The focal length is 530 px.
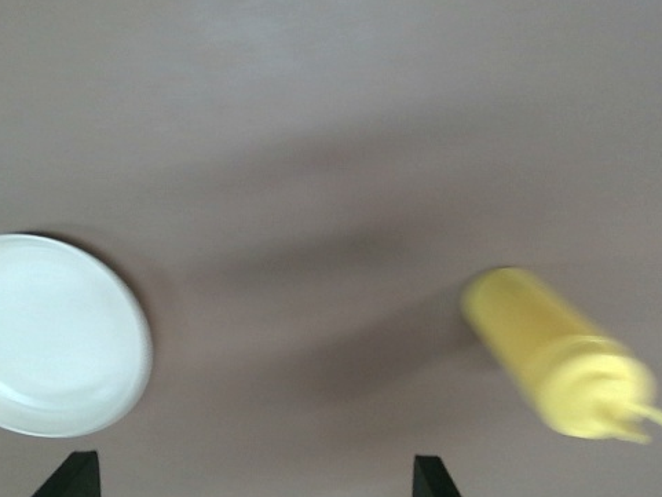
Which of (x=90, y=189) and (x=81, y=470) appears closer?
(x=81, y=470)

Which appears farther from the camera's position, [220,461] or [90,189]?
[220,461]

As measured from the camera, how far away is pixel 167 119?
0.432 m

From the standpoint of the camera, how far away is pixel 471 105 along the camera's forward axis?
444 mm

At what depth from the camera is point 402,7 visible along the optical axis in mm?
420

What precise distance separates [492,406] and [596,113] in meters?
0.283

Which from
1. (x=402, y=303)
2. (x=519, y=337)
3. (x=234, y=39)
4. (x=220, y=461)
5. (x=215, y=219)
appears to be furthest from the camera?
(x=220, y=461)

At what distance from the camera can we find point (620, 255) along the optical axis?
49.0 centimetres

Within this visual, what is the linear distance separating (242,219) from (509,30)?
0.260m

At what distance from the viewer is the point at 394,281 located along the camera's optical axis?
483mm

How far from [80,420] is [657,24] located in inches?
23.58

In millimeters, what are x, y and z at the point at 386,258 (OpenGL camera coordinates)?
(48, -9, -477)

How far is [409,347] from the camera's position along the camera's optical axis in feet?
1.652

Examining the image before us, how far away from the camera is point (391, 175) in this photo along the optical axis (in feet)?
1.496

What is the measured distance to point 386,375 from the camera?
20.09 inches

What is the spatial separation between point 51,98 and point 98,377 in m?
0.253

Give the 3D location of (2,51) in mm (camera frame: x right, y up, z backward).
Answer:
(-261, 156, -410)

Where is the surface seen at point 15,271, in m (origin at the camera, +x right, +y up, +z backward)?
(-0.279, -0.021, -0.452)

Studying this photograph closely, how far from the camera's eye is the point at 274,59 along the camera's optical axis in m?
0.425

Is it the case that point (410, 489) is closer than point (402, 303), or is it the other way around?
point (402, 303)

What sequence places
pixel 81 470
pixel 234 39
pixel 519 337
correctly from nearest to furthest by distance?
pixel 81 470, pixel 519 337, pixel 234 39

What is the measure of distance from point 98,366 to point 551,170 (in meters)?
0.442
